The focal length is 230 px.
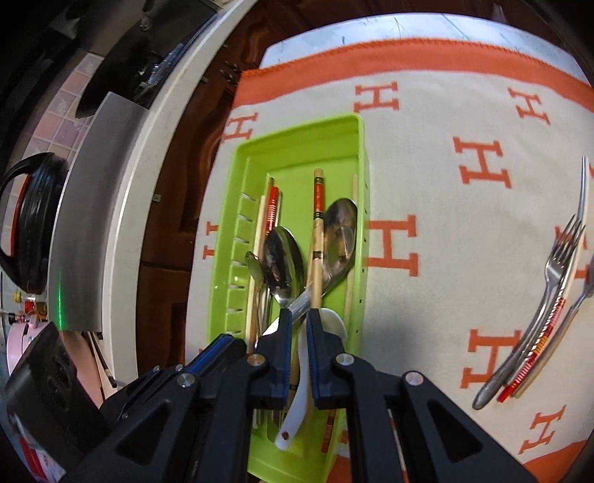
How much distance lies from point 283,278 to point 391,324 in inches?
3.43

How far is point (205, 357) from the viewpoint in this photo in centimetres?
12.7

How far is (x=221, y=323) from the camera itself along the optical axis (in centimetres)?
18.0

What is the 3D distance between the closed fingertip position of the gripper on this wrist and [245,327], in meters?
0.092

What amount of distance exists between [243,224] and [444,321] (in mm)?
181

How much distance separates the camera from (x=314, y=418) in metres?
0.158

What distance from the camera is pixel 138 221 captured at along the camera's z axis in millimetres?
234

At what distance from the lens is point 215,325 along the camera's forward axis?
0.174 m

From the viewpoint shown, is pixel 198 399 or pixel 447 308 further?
pixel 447 308

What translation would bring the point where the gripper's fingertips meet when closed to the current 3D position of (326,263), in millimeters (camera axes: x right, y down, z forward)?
(19, -31, 31)

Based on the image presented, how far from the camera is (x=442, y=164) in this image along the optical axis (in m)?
0.142

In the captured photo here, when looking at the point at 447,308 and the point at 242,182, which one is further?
the point at 242,182

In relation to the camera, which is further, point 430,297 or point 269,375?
point 430,297

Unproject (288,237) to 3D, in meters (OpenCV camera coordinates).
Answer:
(-0.007, -0.013, 0.166)

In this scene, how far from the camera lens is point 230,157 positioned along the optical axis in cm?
25.4

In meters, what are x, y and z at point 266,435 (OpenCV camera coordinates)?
(-0.032, 0.181, 0.175)

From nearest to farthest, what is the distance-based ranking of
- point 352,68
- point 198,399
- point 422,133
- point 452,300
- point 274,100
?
1. point 198,399
2. point 452,300
3. point 422,133
4. point 352,68
5. point 274,100

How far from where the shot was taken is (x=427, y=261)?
14.2 cm

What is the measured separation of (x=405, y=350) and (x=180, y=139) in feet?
1.260

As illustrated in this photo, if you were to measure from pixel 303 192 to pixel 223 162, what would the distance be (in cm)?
13.0

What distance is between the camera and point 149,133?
22.5cm

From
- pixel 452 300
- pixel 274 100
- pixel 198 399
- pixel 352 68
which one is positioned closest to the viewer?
pixel 198 399

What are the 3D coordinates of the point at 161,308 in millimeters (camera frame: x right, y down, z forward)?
(-201, 77, 286)

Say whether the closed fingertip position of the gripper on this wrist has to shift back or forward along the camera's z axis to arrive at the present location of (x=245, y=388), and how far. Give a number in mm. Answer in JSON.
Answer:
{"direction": "back", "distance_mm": 66}

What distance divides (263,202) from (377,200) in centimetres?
10.6

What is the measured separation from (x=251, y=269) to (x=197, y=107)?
309 mm

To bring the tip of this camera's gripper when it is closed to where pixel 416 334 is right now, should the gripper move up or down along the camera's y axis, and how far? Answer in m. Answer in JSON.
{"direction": "down", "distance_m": 0.019}
